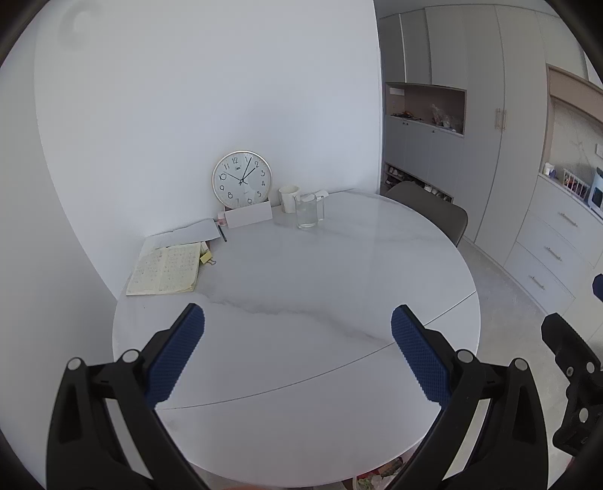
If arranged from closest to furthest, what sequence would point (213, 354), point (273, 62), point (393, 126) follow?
point (213, 354), point (273, 62), point (393, 126)

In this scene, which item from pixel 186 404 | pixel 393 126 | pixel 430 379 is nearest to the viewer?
pixel 430 379

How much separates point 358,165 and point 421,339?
1.170 meters

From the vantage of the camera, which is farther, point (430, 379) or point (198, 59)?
point (198, 59)

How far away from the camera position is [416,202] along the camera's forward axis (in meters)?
0.954

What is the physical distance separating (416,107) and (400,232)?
2297 mm

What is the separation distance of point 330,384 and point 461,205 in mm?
2201

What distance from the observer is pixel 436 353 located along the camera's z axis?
0.069 metres

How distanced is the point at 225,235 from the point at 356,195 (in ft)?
2.137

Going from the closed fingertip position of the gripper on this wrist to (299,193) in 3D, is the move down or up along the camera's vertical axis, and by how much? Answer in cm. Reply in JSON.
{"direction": "up", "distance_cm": 25.1}

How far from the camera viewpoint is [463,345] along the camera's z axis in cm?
43.3

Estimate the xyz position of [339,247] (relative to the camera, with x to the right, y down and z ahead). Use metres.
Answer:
(0.149, 0.007, 0.794)

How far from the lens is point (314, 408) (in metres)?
0.388

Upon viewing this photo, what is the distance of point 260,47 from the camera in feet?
2.179

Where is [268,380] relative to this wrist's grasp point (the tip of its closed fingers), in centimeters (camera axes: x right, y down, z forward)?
(-6.2, 26.3, 31.6)

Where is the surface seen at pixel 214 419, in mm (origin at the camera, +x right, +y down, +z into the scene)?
(-175, 370, 369)

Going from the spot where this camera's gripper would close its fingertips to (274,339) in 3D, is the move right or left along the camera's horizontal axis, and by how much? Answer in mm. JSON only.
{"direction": "left", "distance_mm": 54}

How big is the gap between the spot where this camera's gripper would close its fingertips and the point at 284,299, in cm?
52.0

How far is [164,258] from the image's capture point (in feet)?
2.534

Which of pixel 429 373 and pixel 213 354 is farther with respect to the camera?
pixel 213 354

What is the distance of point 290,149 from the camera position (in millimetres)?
964

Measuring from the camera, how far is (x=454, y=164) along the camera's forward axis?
69.36 inches

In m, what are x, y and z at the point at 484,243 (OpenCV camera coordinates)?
(1.759, -0.022, 1.654)

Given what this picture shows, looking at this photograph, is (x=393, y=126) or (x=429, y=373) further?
(x=393, y=126)

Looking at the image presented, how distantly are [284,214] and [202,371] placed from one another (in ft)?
2.366

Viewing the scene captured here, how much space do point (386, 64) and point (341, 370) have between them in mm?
3044

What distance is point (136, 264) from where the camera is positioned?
0.777 m
